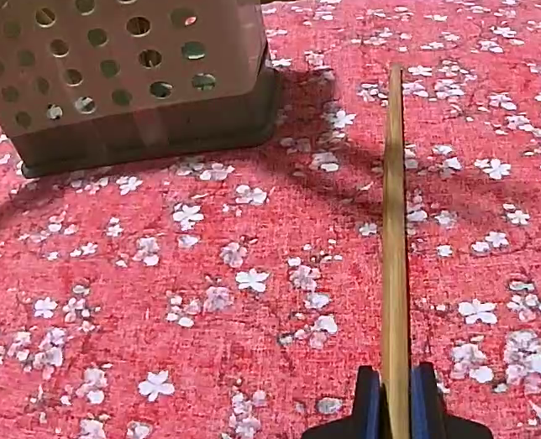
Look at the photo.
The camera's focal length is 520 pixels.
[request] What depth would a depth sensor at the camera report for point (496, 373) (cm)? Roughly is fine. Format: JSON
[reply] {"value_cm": 12}
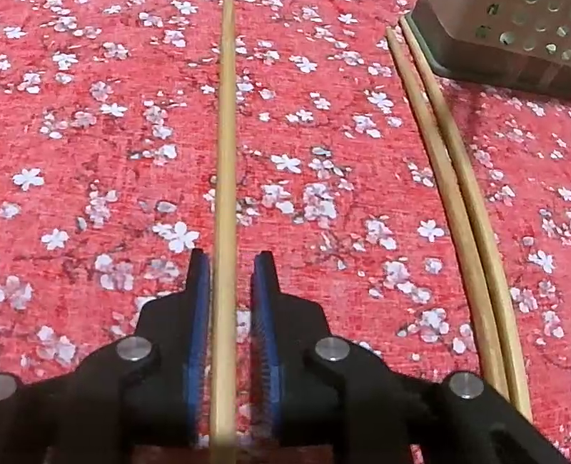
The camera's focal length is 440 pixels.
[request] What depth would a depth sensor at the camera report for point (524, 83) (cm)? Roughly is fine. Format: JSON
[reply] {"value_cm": 22}
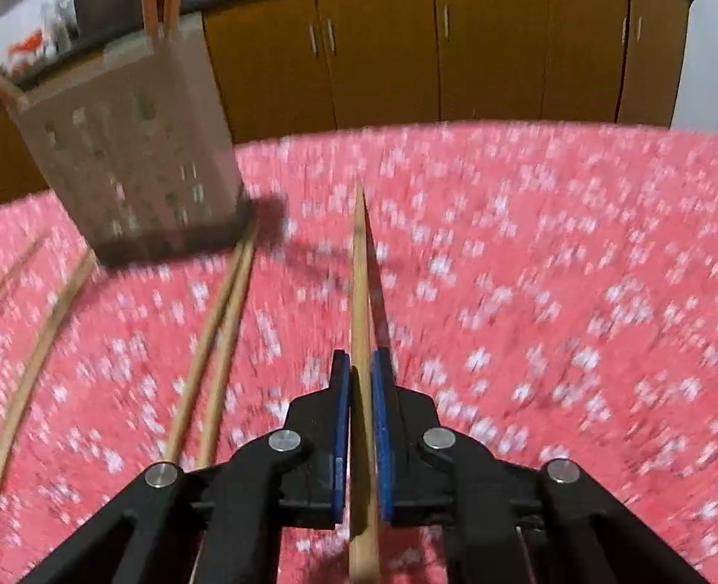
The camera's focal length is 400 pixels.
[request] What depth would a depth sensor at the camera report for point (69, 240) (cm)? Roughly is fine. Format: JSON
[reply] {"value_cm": 29}
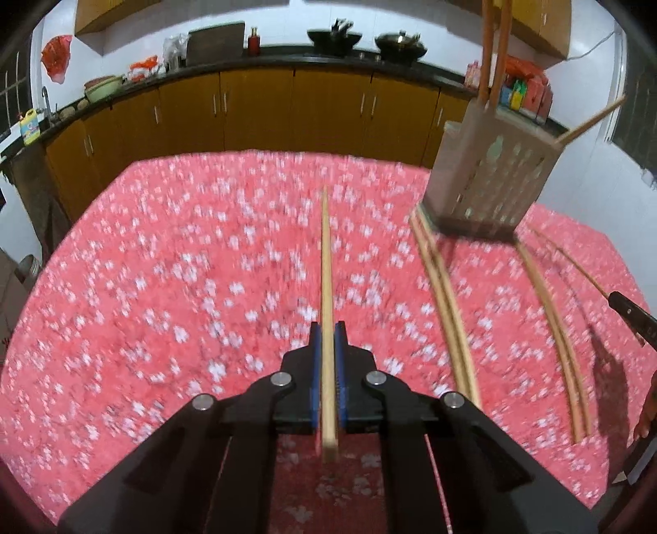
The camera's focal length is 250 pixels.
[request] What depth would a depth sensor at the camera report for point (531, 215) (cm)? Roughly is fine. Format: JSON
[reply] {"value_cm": 33}
